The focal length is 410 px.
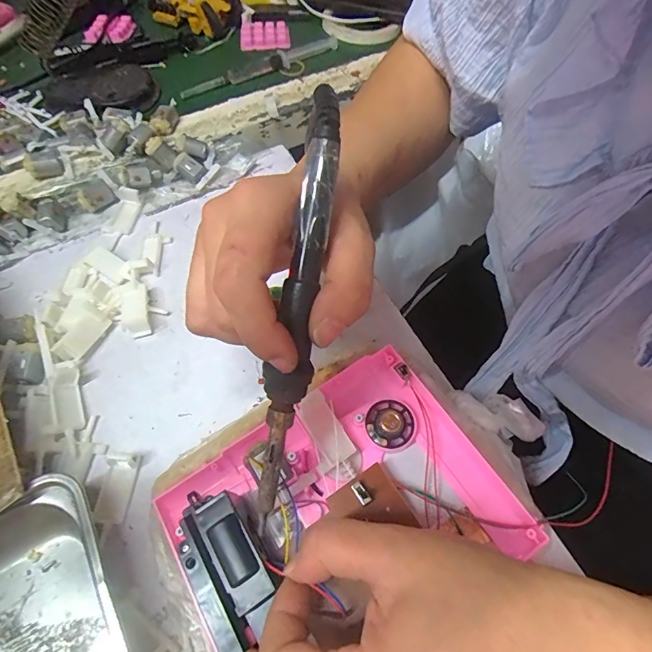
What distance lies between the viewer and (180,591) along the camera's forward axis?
0.700ft

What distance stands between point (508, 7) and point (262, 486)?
1.017 ft

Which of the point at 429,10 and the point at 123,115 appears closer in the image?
the point at 429,10

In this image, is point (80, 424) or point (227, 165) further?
point (227, 165)

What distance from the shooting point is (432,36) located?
11.65 inches

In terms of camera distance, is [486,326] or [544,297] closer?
[544,297]

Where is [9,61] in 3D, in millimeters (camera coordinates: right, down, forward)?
(-369, -308, 480)

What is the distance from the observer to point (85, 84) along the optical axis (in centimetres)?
43.4

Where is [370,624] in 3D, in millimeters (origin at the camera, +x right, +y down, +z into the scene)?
(16, 108, 149)

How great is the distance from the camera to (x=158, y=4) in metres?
0.509

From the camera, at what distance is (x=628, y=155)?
190mm

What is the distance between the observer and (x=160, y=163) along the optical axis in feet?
1.269

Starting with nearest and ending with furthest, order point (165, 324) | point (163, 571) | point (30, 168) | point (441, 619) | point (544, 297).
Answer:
point (441, 619) < point (163, 571) < point (544, 297) < point (165, 324) < point (30, 168)

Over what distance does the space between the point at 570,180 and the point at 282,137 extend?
31.1 cm

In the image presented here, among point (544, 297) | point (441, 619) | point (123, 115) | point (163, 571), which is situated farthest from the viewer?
point (123, 115)

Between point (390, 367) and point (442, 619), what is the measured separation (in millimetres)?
135

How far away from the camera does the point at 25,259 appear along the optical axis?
1.146 feet

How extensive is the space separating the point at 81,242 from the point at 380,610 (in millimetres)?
359

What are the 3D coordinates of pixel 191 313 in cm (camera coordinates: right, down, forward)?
(-6.3, -0.6, 19.3)

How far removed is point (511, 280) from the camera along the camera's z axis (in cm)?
28.8

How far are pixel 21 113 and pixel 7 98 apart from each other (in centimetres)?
2.2

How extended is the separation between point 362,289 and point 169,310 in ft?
0.667

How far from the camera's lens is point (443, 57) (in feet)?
0.974
